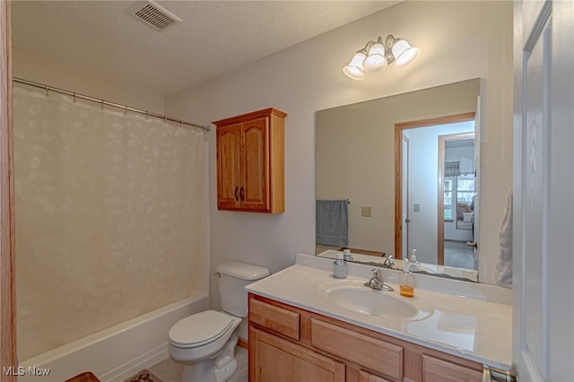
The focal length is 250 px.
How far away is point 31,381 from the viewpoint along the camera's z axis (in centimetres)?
150

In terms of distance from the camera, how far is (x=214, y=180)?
248cm

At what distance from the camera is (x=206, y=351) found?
5.24ft

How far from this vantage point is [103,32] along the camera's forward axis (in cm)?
170

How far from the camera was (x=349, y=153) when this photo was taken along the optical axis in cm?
171

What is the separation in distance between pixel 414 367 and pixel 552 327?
733mm

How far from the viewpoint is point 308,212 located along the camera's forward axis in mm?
1851

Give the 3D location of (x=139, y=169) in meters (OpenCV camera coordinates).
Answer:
(-1.22, -0.18, 2.07)

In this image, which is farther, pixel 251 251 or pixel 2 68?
pixel 251 251

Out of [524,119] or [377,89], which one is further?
[377,89]

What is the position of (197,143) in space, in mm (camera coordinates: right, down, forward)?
(-883, -466, 2484)

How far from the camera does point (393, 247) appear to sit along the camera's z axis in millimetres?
1548

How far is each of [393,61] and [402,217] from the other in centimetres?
94

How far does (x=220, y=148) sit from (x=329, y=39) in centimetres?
116

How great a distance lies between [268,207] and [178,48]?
1387 millimetres

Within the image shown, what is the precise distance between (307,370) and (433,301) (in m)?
0.71

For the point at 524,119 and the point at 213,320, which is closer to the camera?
the point at 524,119

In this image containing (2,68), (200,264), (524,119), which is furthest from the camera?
(200,264)

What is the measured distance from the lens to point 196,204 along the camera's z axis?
8.18 ft

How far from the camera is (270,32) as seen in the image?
5.66 feet

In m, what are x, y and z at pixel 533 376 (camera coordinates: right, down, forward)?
(0.45, 0.34, 0.46)

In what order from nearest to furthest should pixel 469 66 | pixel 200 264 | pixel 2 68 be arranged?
pixel 2 68
pixel 469 66
pixel 200 264

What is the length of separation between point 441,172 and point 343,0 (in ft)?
3.71
